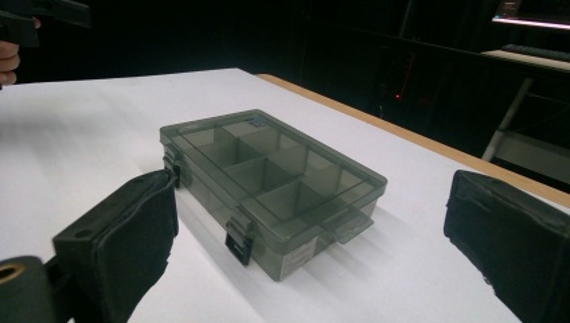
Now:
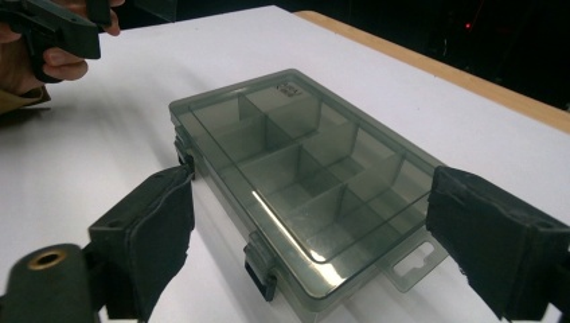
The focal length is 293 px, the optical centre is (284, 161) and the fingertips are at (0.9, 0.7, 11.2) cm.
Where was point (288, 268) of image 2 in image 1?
[263, 225]
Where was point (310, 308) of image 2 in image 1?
[280, 252]
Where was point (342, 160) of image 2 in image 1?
[298, 168]
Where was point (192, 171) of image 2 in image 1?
[176, 176]
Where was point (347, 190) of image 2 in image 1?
[302, 184]
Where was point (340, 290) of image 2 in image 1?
[301, 235]
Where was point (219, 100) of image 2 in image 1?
[200, 128]
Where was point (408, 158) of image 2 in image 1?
[346, 168]
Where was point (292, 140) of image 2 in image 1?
[260, 155]
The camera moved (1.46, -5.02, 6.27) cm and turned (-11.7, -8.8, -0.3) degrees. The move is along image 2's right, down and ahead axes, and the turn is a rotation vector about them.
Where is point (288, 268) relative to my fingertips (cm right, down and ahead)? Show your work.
In image 1: (263, 225)
Lens distortion: small
Without the rotation = (263, 225) rotated by (11.7, 8.8, 0.3) degrees = (308, 164)
Disparity in y = 164 - 268 = -104 px
Pixels from centre = 164 - 161 = 3 px
Depth = (focal length * move down - pixels from centre * move ahead) / disparity = (293 * (-5.02) - 3 * 6.27) / (-104) = (-1470.86 - 18.81) / (-104) = -1489.67 / (-104) = 14.3 cm
Right of the camera = (x - centre x) * depth / focal length = (288 - 284) * 14.3 / 293 = 0.2 cm
Down from the camera = (y - centre y) * depth / focal length = (268 - 161) * 14.3 / 293 = 5.2 cm
From the fingertips = (right, down, depth) - fingertips = (0.2, 5.2, 14.3) - (0.9, 0.7, 11.2) = (-0.7, 4.5, 3.1) cm
Is that point where the fingertips would close? no
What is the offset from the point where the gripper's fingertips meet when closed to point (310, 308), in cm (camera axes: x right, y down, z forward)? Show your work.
In image 1: (280, 252)
Lens distortion: small
Without the rotation = (280, 252) rotated by (11.7, 8.8, 0.3) degrees = (324, 190)
Disparity in y = 190 - 308 = -118 px
Pixels from centre = 190 - 161 = 29 px
Depth = (focal length * move down - pixels from centre * move ahead) / disparity = (293 * (-5.02) - 29 * 6.27) / (-118) = (-1470.86 - 181.83) / (-118) = -1652.69 / (-118) = 14.0 cm
Right of the camera = (x - centre x) * depth / focal length = (310 - 284) * 14.0 / 293 = 1.2 cm
Down from the camera = (y - centre y) * depth / focal length = (308 - 161) * 14.0 / 293 = 7.0 cm
From the fingertips = (right, down, depth) - fingertips = (1.2, 7.0, 14.0) - (0.9, 0.7, 11.2) = (0.3, 6.3, 2.8) cm
Is that point where the fingertips would close? no
